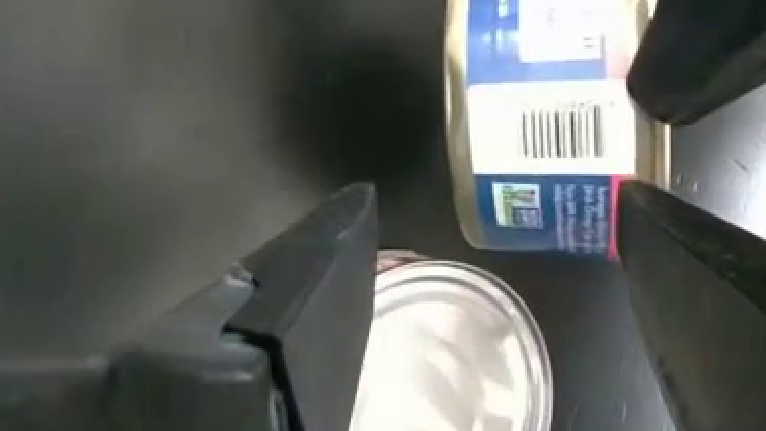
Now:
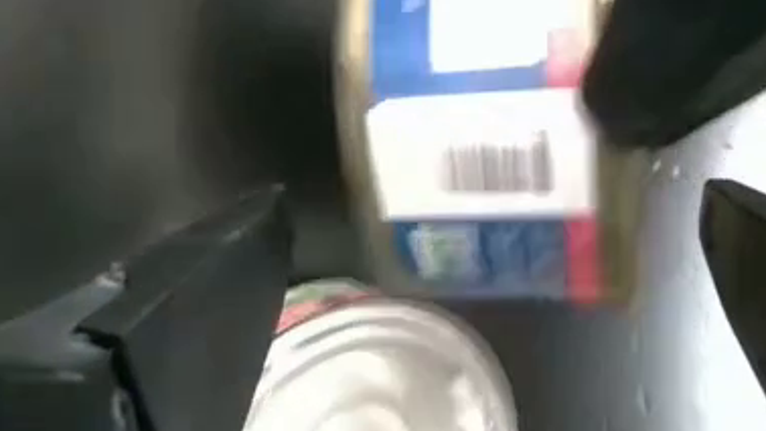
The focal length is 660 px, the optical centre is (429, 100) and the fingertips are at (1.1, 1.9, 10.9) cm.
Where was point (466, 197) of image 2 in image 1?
[537, 160]
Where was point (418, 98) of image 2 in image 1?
[506, 84]
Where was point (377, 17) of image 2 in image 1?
[481, 23]
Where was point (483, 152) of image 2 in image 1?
[553, 125]
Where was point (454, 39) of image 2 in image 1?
[537, 39]
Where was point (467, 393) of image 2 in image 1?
[509, 341]
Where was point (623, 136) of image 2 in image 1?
[659, 115]
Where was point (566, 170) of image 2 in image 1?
[613, 142]
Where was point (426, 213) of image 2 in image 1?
[505, 172]
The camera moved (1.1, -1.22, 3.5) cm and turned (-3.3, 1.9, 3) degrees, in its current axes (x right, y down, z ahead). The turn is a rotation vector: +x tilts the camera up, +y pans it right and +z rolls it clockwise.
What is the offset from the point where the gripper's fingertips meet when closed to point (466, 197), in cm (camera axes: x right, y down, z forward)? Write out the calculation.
Same point in image 1: (537, 160)
Lens distortion: small
Corrected for the turn = (537, 160) rotated by (3.3, -1.9, -3) degrees = (516, 117)
Shift in y = 117 − 197 = -80 px
Pixels from centre = 117 − 100 = 17 px
Depth = (focal length × move down − pixels from centre × move ahead) / shift = (660 × (-1.22) − 17 × 3.5) / (-80) = (-805.2 − 59.5) / (-80) = -864.7 / (-80) = 10.8 cm
Right of the camera = (x − centre x) × depth / focal length = (466 − 429) × 10.8 / 660 = 0.6 cm
Down from the camera = (y − centre y) × depth / focal length = (197 − 100) × 10.8 / 660 = 1.6 cm
From the fingertips = (right, down, depth) − fingertips = (0.6, 1.6, 10.8) − (1.1, 1.9, 10.9) = (-0.5, -0.3, -0.1) cm
Between the fingers? yes
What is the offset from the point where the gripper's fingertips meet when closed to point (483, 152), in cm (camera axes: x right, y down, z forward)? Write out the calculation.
Same point in image 1: (553, 125)
Lens distortion: small
Corrected for the turn = (553, 125) rotated by (3.3, -1.9, -3) degrees = (531, 81)
Shift in y = 81 − 152 = -71 px
Pixels from centre = 81 − 100 = -19 px
Depth = (focal length × move down − pixels from centre × move ahead) / shift = (660 × (-1.22) − (-19) × 3.5) / (-71) = (-805.2 − (-66.5)) / (-71) = -738.7 / (-71) = 10.4 cm
Right of the camera = (x − centre x) × depth / focal length = (483 − 429) × 10.4 / 660 = 0.9 cm
Down from the camera = (y − centre y) × depth / focal length = (152 − 100) × 10.4 / 660 = 0.8 cm
From the fingertips = (right, down, depth) − fingertips = (0.9, 0.8, 10.4) − (1.1, 1.9, 10.9) = (-0.2, -1.1, -0.5) cm
Between the fingers? maybe
